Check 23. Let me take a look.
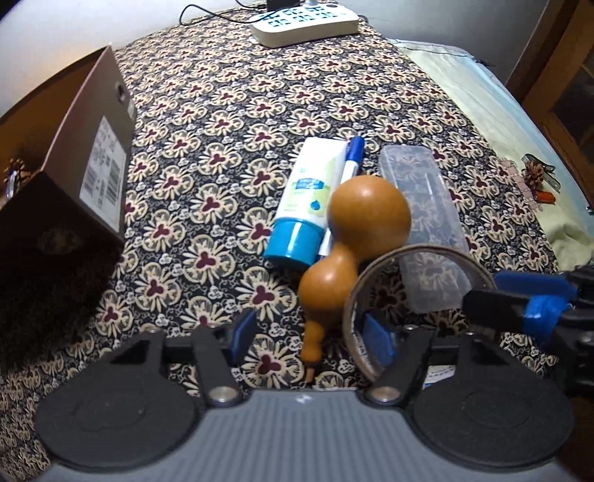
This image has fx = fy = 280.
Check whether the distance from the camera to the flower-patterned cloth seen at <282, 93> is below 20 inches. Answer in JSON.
{"value": true}
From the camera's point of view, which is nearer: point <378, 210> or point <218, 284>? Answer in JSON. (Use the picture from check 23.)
{"value": "point <378, 210>"}
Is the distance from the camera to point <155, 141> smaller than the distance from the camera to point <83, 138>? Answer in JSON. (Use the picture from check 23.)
{"value": false}
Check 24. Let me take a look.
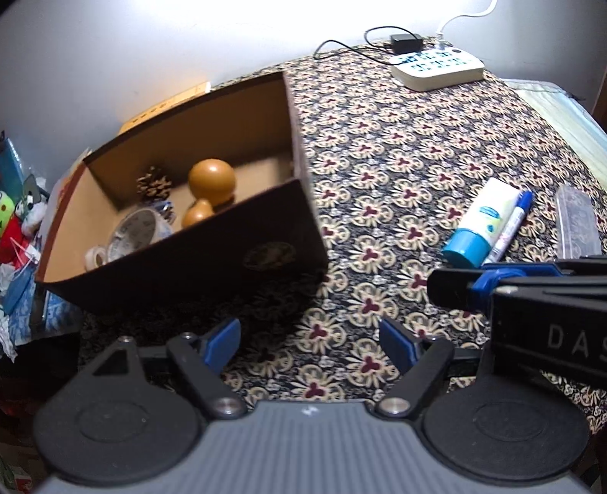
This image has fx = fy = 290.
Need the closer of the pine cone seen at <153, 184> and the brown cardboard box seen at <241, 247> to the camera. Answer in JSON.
{"value": "brown cardboard box"}
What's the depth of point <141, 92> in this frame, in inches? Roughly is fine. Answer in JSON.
{"value_in": 21}
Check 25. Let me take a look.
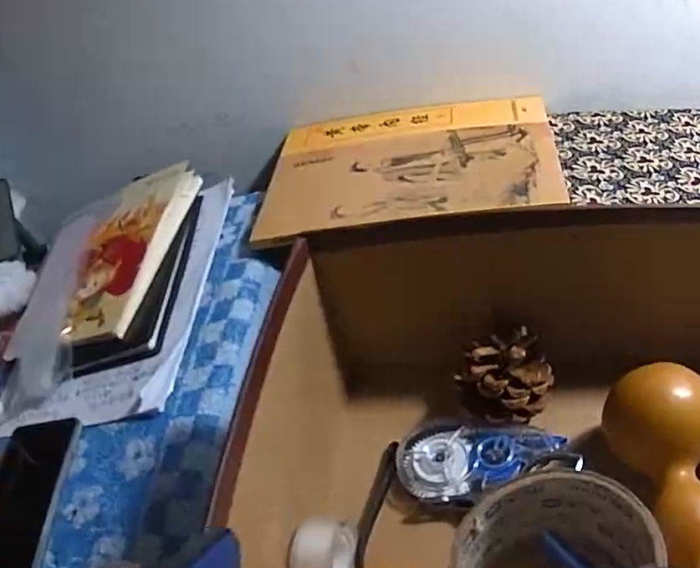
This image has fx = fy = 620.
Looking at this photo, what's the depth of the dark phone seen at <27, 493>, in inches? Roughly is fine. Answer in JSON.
{"value_in": 15}
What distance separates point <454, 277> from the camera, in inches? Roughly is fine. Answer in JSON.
{"value_in": 12}
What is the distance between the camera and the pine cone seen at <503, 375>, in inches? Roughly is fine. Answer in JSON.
{"value_in": 12}
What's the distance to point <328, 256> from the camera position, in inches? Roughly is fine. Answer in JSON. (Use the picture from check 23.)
{"value_in": 7}
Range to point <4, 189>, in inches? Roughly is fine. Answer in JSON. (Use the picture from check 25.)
{"value_in": 22}
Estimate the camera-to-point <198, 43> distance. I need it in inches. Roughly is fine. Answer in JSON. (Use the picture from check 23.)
{"value_in": 14}
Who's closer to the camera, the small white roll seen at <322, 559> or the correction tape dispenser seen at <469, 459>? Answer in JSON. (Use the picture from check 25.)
{"value": "small white roll"}
